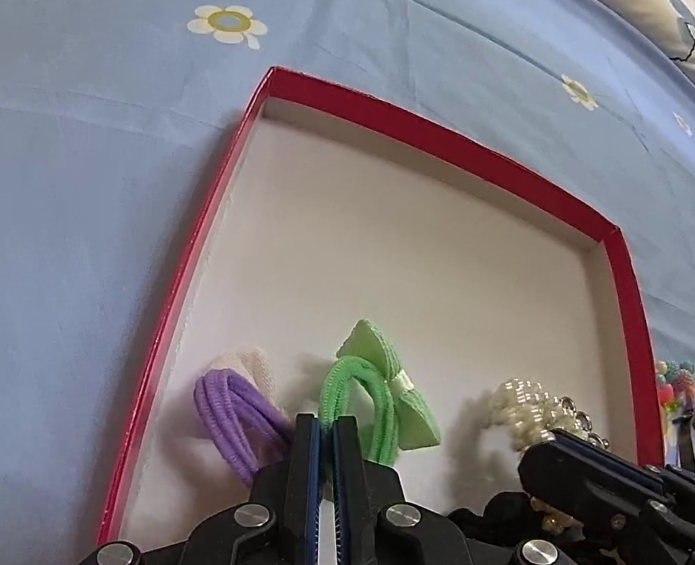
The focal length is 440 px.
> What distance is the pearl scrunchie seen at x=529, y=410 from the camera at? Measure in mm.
About 154 millimetres
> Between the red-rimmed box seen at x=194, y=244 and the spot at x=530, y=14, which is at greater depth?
The spot at x=530, y=14
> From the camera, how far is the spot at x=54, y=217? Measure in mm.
About 136 millimetres
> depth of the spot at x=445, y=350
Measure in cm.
About 17.2 centimetres
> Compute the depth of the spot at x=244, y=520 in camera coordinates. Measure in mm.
About 71 millimetres
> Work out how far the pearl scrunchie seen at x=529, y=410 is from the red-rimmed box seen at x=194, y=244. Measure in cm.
About 13.2 centimetres
